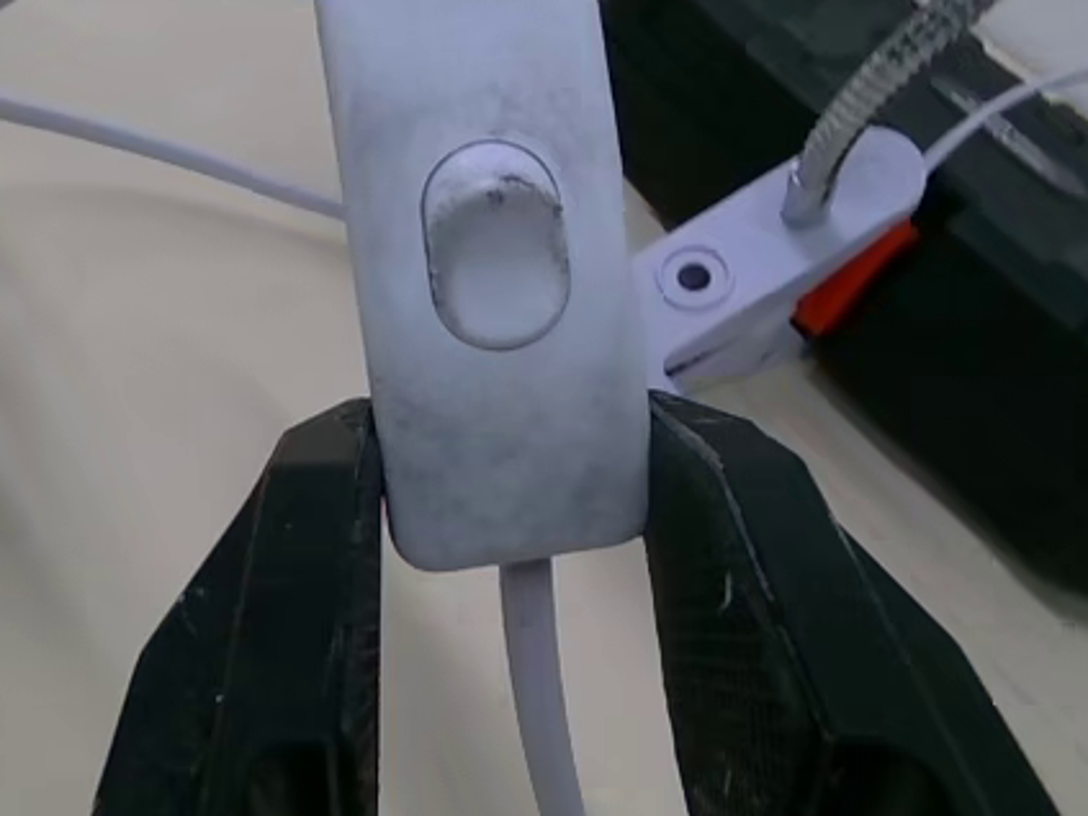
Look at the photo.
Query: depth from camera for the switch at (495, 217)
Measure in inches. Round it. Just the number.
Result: 3
